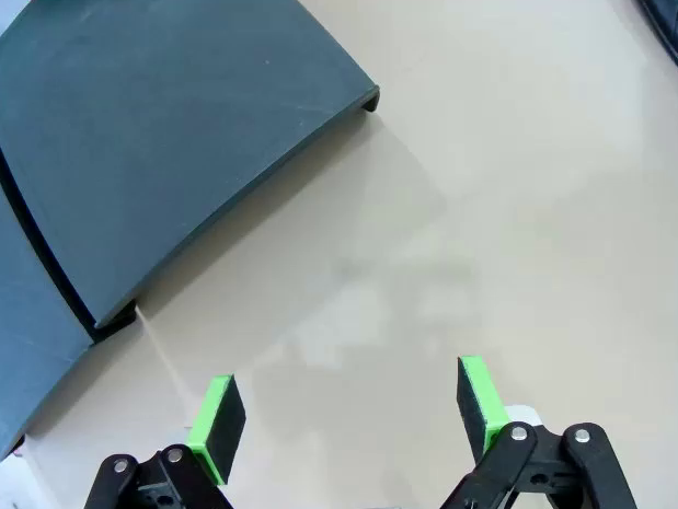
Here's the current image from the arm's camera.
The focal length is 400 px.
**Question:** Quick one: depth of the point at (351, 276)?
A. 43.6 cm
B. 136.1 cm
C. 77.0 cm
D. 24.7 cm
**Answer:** D

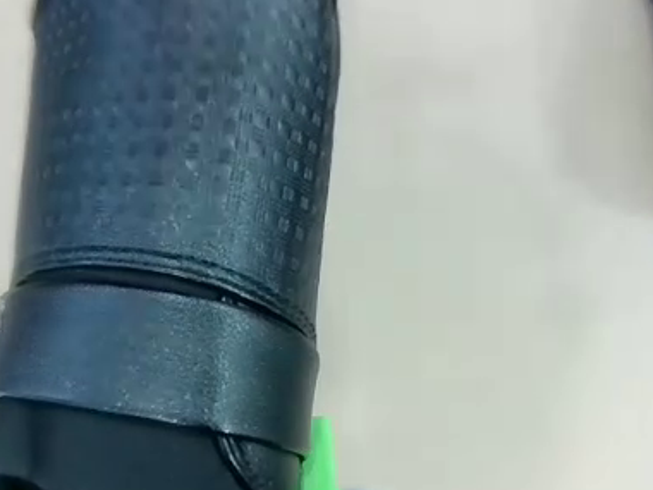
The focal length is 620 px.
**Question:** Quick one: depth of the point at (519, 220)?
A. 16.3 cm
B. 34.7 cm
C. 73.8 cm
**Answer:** B

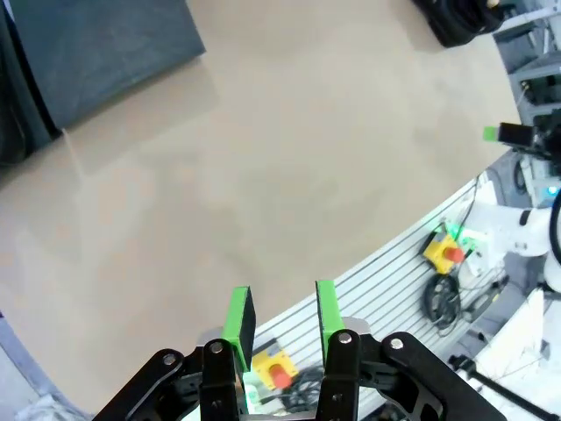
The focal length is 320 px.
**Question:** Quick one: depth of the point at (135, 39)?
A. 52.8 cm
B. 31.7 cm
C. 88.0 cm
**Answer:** B

